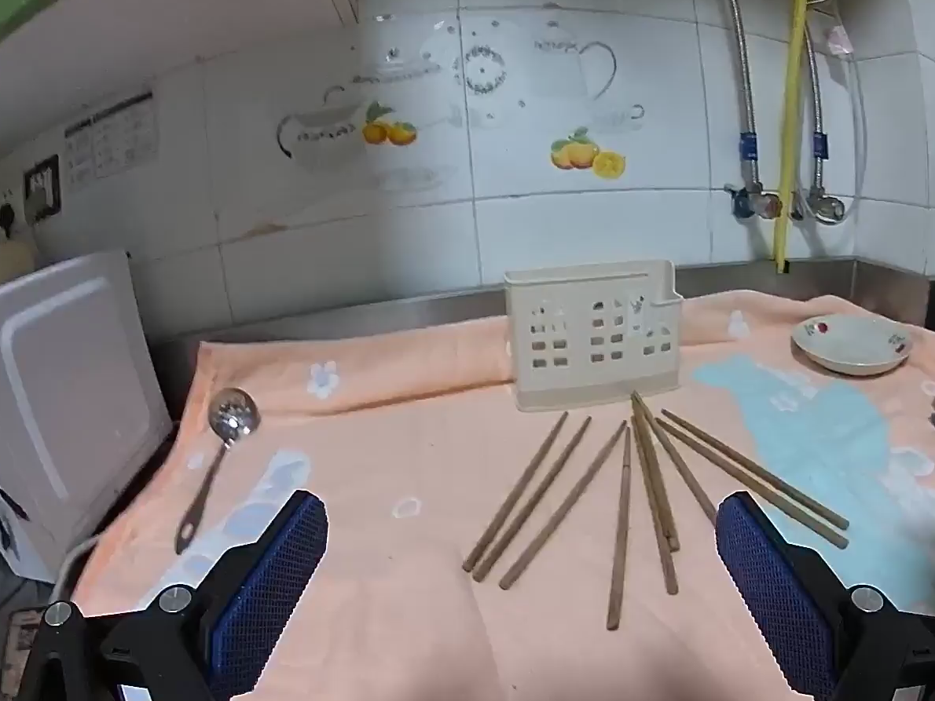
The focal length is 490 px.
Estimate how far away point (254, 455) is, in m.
0.462
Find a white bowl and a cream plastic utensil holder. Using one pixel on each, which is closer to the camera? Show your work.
White bowl: at (845, 343), depth: about 59.2 cm
Cream plastic utensil holder: at (592, 332), depth: about 50.0 cm
Compare the depths: 50.0 < 59.2
Answer: cream plastic utensil holder
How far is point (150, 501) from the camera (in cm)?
36.5
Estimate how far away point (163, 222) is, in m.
0.480
